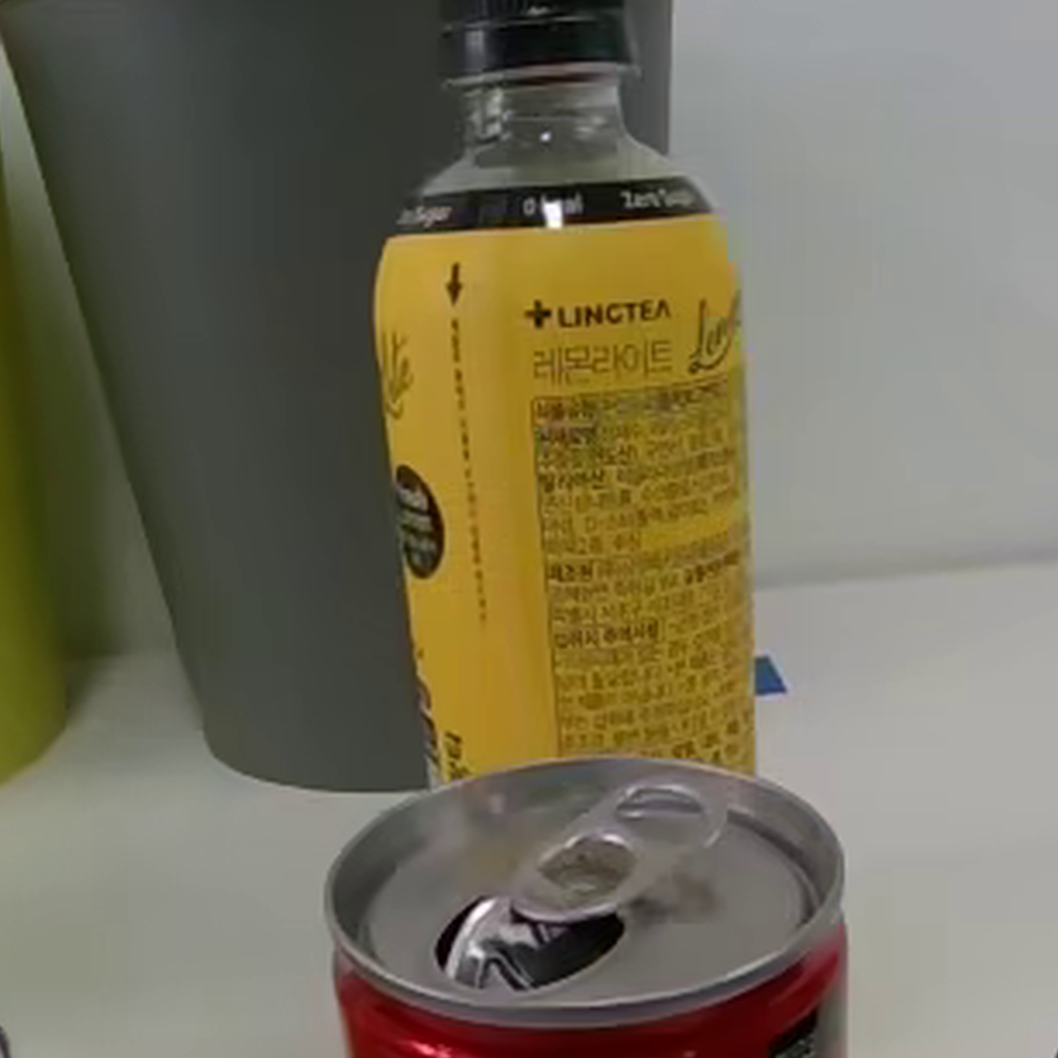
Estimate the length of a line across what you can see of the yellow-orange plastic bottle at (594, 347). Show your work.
True size ≈ 5.8 cm
Opposite edges: (382, 358), (740, 341)
Apparent size = √((740 - 382)² + (358 - 341)²) = 358 px
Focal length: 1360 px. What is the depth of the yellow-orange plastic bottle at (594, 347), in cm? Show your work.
Depth = focal length · true size / apparent size = 1360 · 5.8 / 358 = 22.0 cm
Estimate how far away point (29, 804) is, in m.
0.423
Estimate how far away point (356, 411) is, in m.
0.358
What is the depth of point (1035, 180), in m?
0.525
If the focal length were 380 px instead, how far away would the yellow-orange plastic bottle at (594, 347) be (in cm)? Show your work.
Depth = focal length · true size / apparent size = 380 · 5.8 / 358 = 6.2 cm
